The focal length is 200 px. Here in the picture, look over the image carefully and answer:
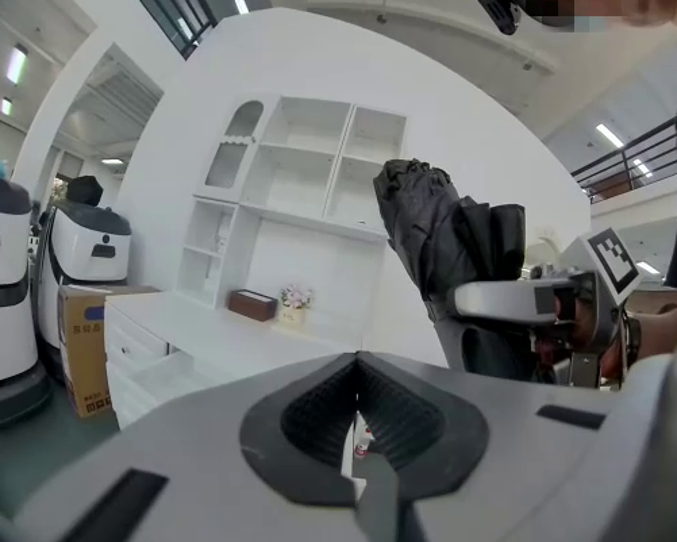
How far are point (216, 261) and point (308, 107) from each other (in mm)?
1053

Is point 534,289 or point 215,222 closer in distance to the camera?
point 534,289

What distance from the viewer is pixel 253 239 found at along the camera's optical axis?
1091 mm

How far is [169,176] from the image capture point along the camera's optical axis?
3.978ft

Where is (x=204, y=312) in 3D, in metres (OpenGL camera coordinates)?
(-0.597, -0.198, -0.831)

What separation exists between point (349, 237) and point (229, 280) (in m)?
0.653

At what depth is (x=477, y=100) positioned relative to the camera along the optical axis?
3.299 ft

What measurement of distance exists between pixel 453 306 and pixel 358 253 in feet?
3.085

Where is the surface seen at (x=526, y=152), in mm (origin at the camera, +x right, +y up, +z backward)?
(1371, 835, -980)

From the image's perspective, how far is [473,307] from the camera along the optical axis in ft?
0.392

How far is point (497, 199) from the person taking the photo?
3.306 ft

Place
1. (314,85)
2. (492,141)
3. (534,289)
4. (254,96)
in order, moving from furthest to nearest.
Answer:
(314,85) > (492,141) > (254,96) > (534,289)

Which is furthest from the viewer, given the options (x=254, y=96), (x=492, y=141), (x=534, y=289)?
(x=492, y=141)

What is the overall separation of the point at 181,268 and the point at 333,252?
812 mm

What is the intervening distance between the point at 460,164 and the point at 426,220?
1.269 meters

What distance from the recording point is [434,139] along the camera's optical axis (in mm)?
1042

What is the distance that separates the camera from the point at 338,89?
108.8 centimetres

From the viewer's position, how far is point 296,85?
1.113 m

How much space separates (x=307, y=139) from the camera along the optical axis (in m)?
1.088

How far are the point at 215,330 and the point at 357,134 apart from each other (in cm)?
123.1

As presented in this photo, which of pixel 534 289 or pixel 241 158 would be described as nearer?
pixel 534 289

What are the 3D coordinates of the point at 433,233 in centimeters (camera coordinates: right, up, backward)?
(7.5, 2.9, -15.0)

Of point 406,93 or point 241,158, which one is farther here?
point 406,93
